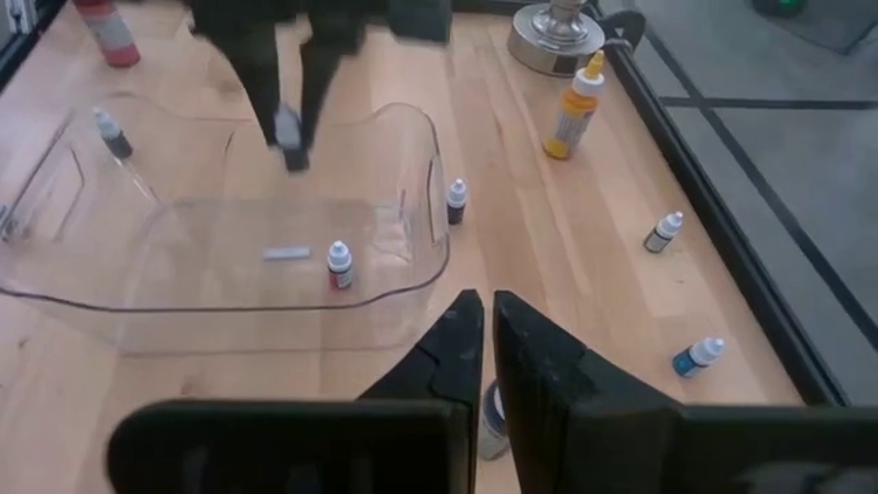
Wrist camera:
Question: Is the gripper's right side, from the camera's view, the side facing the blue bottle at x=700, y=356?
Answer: yes

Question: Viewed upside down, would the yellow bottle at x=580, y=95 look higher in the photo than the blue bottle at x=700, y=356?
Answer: no

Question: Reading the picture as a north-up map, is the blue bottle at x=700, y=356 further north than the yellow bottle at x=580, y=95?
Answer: no

